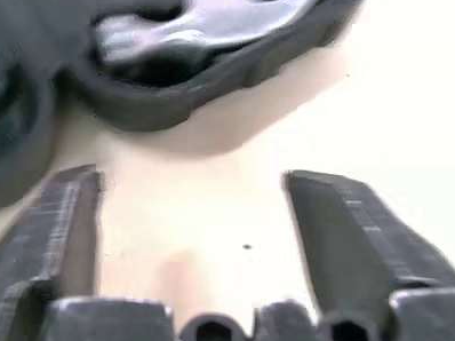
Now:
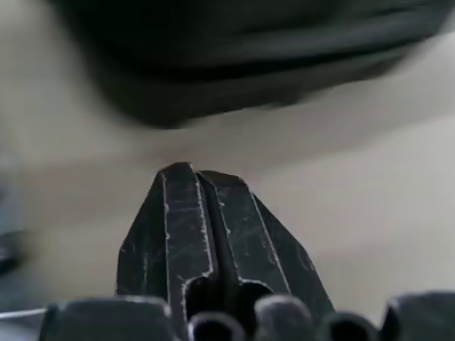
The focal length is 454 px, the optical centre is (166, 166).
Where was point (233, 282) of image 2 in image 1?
moved
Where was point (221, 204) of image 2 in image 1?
on the gripper
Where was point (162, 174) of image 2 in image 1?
on the gripper
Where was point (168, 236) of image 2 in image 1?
on the gripper
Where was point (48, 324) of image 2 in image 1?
on the gripper
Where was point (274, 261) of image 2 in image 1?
on the gripper
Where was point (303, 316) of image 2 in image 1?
on the gripper
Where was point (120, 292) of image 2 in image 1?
on the gripper
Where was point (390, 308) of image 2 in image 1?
on the gripper
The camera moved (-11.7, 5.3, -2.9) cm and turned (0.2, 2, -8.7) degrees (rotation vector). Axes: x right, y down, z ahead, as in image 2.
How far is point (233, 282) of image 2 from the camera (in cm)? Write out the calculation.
Match in image 1: it moved, so can't triangulate
Estimated depth ≈ 6.3 cm
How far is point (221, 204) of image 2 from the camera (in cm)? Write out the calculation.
Match in image 1: it moves with the camera, so can't triangulate
Estimated depth ≈ 7.7 cm
